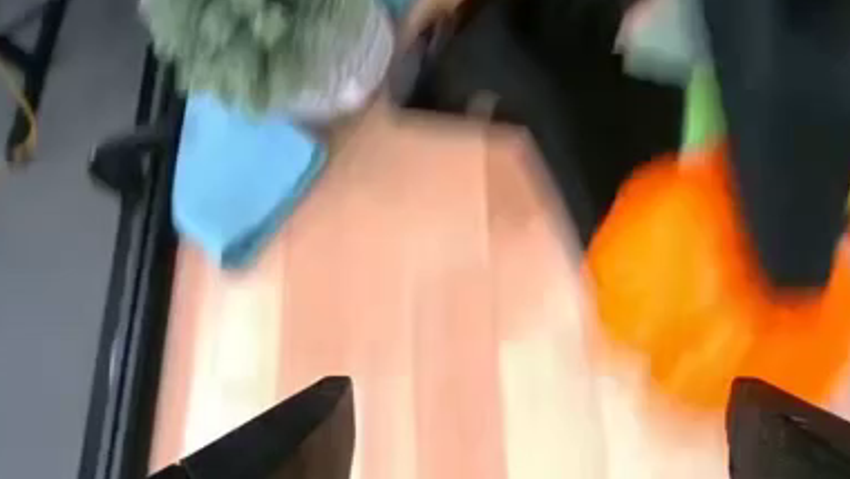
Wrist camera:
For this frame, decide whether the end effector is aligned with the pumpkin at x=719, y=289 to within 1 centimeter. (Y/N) N
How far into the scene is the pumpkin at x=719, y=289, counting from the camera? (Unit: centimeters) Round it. Around 11 centimeters
